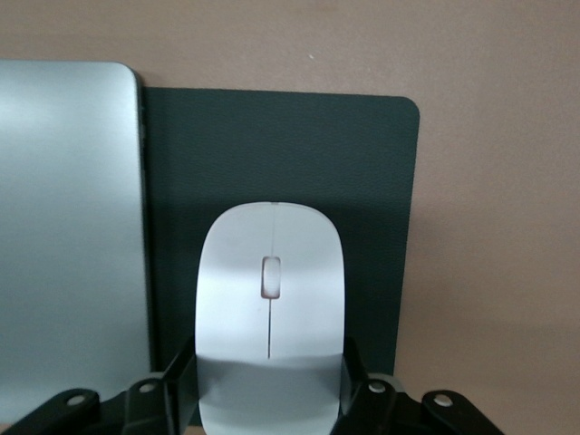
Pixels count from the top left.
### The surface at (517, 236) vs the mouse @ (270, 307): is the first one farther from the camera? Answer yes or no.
yes

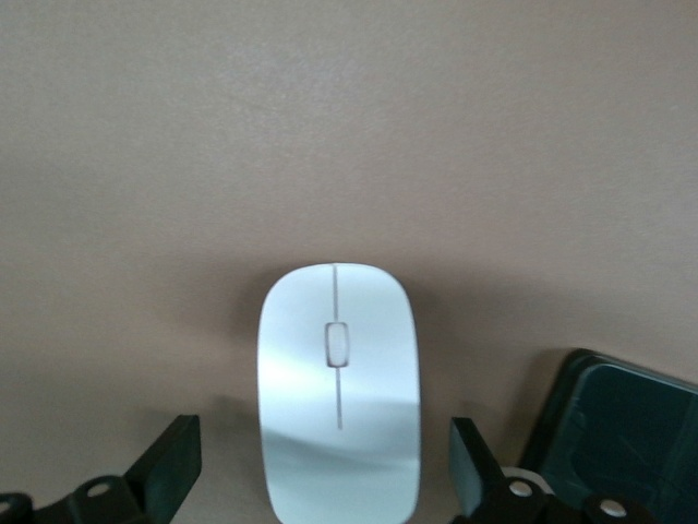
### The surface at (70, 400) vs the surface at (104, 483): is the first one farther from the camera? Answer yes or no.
yes

